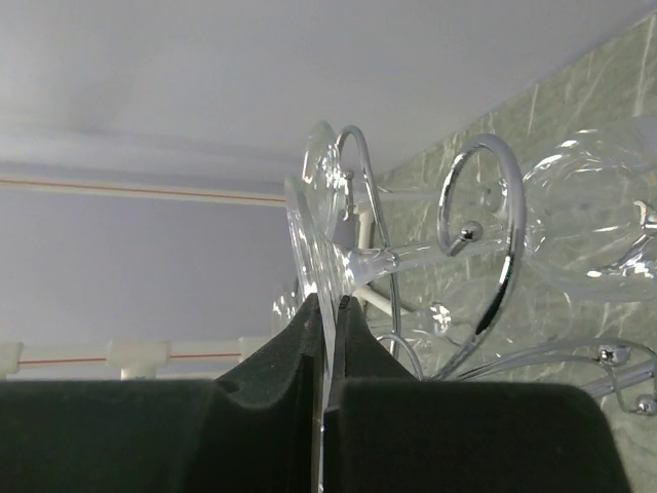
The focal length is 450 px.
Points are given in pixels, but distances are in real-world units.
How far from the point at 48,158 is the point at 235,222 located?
0.40m

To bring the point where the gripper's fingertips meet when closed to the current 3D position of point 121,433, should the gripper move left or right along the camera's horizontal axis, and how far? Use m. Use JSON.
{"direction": "left", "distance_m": 0.017}

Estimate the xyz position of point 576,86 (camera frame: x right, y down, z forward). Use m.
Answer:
(0.283, -0.182, 0.489)

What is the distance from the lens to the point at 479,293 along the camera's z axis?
0.64m

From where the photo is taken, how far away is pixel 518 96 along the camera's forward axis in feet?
1.90

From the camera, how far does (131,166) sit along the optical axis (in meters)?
0.97

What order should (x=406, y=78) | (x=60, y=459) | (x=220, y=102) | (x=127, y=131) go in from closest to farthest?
(x=60, y=459) < (x=406, y=78) < (x=220, y=102) < (x=127, y=131)

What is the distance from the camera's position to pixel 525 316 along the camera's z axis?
1.811ft

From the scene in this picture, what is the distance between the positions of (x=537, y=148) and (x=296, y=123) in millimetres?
378

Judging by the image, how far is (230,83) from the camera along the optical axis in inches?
23.97

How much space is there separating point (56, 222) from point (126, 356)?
59.0 centimetres

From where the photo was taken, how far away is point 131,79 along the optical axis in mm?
607

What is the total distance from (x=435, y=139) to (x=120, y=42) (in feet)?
1.61

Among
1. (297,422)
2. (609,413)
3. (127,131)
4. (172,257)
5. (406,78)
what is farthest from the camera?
(172,257)

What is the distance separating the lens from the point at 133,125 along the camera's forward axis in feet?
2.51

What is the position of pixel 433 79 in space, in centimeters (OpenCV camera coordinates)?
(13.6, -21.5, 56.6)

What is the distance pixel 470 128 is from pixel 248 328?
667mm

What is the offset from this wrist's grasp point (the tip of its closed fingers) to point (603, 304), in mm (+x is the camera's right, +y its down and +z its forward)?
(283, 42, 296)

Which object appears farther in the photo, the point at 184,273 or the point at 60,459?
the point at 184,273

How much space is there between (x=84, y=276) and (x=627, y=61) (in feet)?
3.32

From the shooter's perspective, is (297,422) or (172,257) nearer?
(297,422)

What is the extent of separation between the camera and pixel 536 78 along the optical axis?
543mm

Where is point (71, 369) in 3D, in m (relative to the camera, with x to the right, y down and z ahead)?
(-0.301, 0.144, 0.535)

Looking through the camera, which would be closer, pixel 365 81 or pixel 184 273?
pixel 365 81

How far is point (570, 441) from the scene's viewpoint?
1.16 inches

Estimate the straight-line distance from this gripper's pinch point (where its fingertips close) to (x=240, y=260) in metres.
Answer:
0.94

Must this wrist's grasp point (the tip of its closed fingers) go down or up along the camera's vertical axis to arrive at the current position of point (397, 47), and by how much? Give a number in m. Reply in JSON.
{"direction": "up", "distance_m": 0.244}
